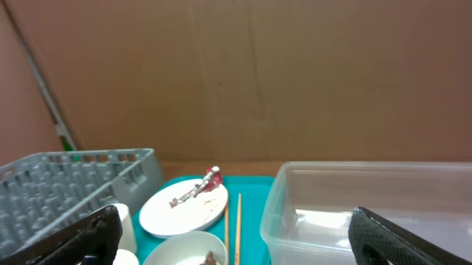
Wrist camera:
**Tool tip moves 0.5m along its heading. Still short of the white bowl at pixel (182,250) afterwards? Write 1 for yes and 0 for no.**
0

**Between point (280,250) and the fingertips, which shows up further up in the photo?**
the fingertips

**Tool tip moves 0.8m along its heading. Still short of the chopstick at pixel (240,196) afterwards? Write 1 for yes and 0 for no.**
0

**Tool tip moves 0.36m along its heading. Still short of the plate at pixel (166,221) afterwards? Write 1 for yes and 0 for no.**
0

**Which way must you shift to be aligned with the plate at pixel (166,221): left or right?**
left

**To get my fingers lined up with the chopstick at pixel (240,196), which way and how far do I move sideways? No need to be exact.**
right by 1cm

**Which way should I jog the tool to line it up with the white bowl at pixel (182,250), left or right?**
left

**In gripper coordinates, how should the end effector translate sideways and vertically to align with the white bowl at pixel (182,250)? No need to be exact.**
left by 8cm and down by 25cm

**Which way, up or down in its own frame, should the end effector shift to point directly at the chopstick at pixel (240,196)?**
down

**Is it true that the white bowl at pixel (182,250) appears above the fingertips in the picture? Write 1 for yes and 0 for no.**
0

